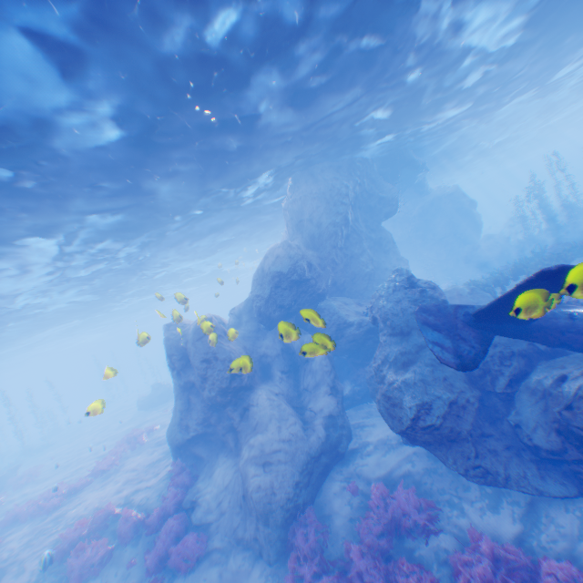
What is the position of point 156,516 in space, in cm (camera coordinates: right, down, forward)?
(-537, 891, 1157)

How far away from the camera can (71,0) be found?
5.56m

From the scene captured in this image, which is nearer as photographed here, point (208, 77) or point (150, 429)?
point (208, 77)

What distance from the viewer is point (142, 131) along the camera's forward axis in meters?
9.62

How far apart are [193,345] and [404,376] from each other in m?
8.10

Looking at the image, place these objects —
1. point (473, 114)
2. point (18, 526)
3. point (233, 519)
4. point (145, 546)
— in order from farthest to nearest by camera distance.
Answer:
point (473, 114) > point (18, 526) > point (145, 546) > point (233, 519)

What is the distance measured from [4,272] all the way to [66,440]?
89.0 feet

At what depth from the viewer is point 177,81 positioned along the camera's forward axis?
27.1 feet

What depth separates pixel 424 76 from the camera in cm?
1326

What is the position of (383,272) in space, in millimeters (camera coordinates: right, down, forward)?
(6245, -1261, 19688)

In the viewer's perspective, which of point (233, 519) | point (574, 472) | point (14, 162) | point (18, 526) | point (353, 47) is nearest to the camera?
point (574, 472)

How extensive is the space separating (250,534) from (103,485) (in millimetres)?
11245

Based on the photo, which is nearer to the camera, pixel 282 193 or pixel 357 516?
pixel 357 516

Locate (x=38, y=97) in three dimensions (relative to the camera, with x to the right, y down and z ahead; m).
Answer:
(-6.17, -4.75, 7.11)

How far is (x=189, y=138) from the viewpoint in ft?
35.8

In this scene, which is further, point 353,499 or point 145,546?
point 145,546

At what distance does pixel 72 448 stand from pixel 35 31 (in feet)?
111

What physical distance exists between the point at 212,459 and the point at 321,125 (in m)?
15.9

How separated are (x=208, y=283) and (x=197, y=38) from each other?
152 feet

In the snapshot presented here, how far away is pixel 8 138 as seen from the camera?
7.87 metres

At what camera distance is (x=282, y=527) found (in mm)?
9500

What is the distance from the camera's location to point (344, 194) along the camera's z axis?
17922 millimetres

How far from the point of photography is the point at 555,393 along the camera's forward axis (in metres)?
7.36
